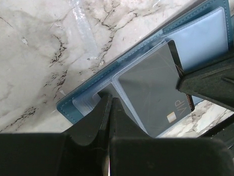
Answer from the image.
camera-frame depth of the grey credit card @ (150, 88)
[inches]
The grey credit card @ (150, 88) sits about 6.5in away.
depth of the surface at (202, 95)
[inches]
The surface at (202, 95) sits about 6.8in away.
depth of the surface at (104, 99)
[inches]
The surface at (104, 99) sits about 5.3in away.
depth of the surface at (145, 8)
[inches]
The surface at (145, 8) sits about 5.4in away.
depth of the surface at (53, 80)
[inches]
The surface at (53, 80) sits about 5.4in away.
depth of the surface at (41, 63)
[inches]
The surface at (41, 63) sits about 5.0in away.
